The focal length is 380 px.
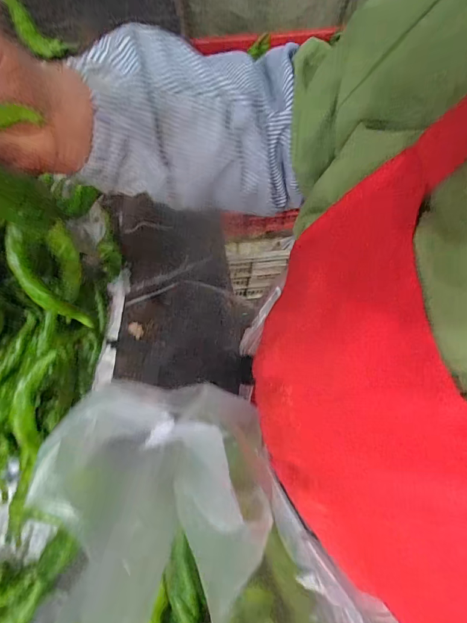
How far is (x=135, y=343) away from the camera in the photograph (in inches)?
20.02

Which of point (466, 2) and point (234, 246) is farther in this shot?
point (234, 246)

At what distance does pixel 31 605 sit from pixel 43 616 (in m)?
0.041

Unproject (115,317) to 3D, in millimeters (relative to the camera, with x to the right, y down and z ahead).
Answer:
(-162, 8, 521)

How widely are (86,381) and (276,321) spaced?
0.273 metres

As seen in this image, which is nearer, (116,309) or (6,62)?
(6,62)

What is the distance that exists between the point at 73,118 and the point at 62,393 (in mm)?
310

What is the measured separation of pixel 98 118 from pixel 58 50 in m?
0.601

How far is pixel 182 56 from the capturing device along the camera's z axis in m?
0.250

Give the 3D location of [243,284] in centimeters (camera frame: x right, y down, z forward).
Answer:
(1.3, -3.9, 52.7)

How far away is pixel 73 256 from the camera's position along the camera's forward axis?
449mm

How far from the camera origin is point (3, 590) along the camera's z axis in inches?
15.06

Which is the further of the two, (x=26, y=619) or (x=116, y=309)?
(x=116, y=309)

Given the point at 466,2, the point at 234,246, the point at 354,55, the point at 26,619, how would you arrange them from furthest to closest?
the point at 234,246 → the point at 26,619 → the point at 354,55 → the point at 466,2

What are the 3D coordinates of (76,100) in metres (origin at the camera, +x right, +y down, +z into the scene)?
(-0.089, -0.120, 0.211)

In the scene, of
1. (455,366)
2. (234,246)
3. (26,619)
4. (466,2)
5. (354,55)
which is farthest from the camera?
(234,246)

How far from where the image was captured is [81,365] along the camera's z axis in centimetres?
45.7

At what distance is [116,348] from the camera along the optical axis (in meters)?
0.502

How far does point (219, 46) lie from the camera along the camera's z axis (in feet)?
3.166

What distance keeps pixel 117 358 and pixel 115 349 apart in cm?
1.3

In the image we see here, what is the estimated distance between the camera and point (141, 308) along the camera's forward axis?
1.711 feet

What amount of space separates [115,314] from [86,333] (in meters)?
0.067

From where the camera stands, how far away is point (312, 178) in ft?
0.981
